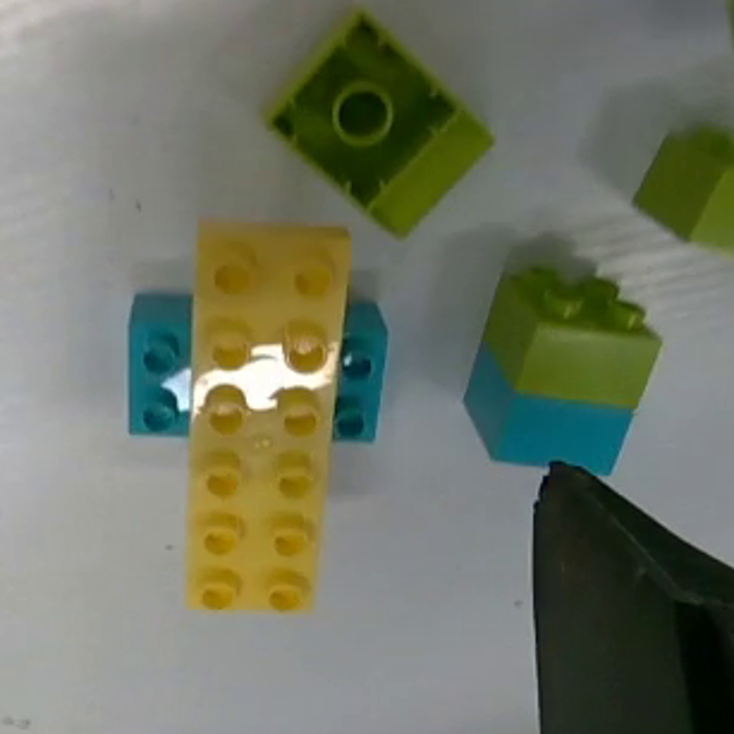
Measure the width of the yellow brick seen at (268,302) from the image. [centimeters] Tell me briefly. About 3.0 centimeters.
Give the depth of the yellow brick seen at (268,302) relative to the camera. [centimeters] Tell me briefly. 19.5 centimeters or so.
